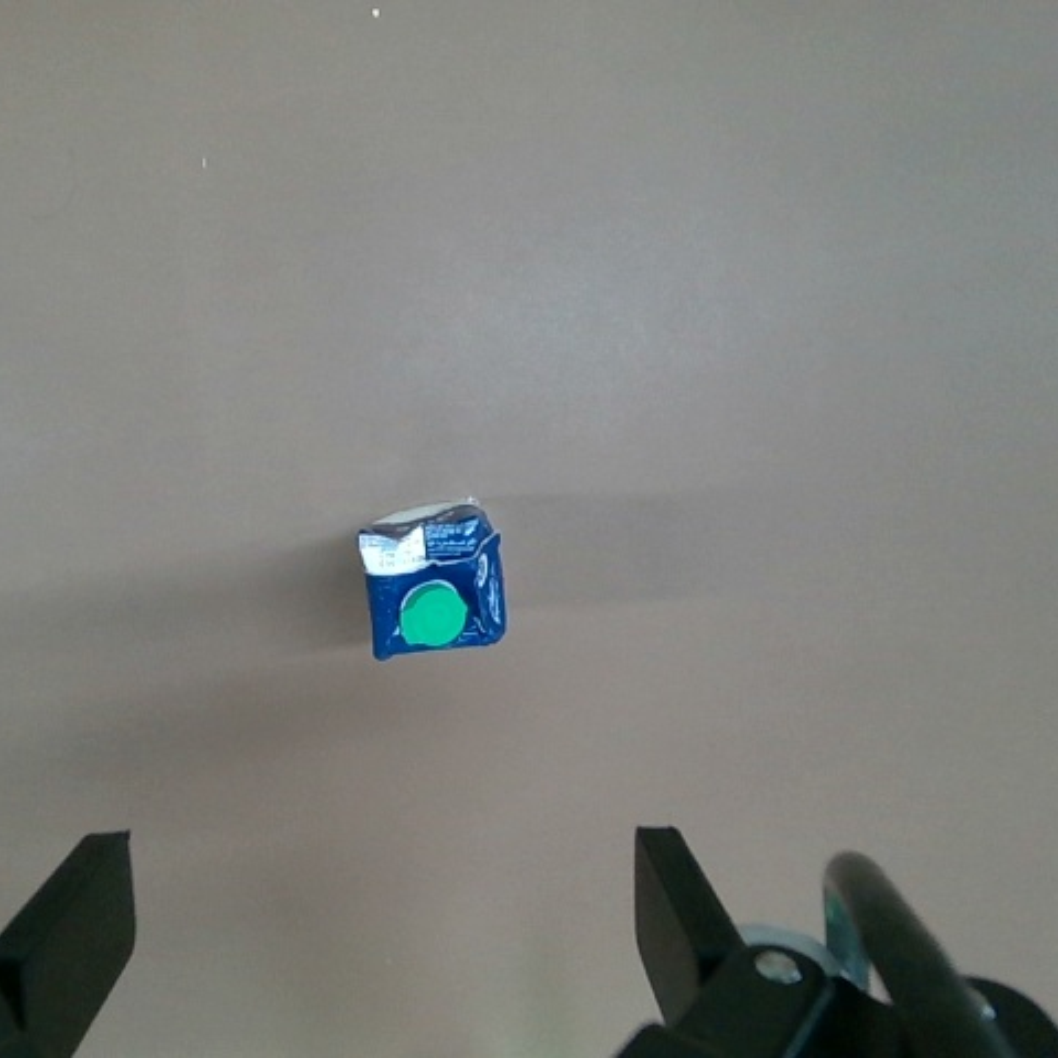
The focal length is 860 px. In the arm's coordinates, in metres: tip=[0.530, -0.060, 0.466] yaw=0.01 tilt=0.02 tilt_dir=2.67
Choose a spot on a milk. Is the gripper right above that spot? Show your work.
Milk: at (435, 591)
Where the gripper would land: (422, 596)
Gap right in the picture ≈ 0.006 m
Gap up in the picture ≈ 0.002 m
Picture right, in the arm's axes = (cos(yaw), sin(yaw)) = (cos(0.01), sin(0.01)) = (1.000, 0.010)
Picture up, in the arm's axes = (-sin(yaw), cos(yaw)) = (-0.010, 1.000)
Move = gap right * picture right + gap up * picture up = 0.006 * (1.000, 0.010) + 0.002 * (-0.010, 1.000) = (0.006, 0.002) m
New position = tip + move = (0.530, -0.060) + (0.006, 0.002) = (0.536, -0.058) m
Length of the move = sqrt(0.006^2 + 0.002^2) = 0.006 m
Lined up (within 0.02 m)? 0.006 < 0.02, so yes
